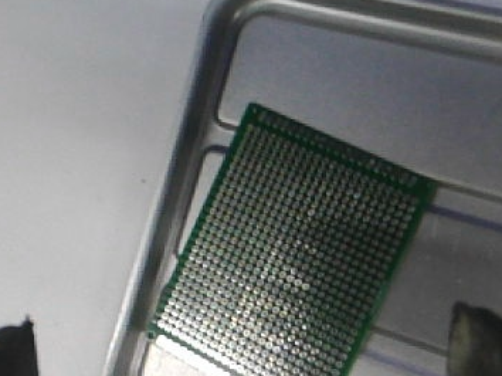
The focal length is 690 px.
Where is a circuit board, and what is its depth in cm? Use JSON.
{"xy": [272, 294], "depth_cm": 19.6}
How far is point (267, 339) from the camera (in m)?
0.195
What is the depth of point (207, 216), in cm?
20.3
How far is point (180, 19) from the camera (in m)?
0.211
